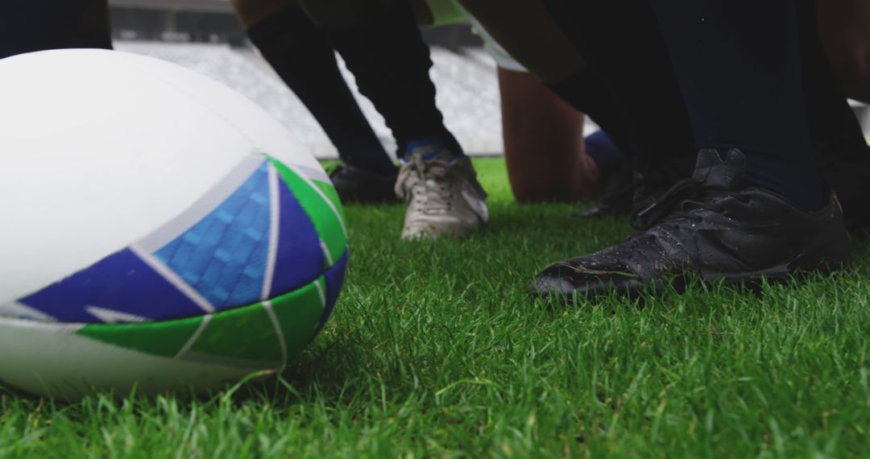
> I need the width of the black rugby boot located at (707, 238). Use centimetres.
11 centimetres.
> Which has the lower depth value, the white rugby boot located at (441, 195) or the black rugby boot located at (707, 238)?
The black rugby boot.
> What's the grasp width for the white rugby boot located at (441, 195), in centimetres?
10 centimetres.
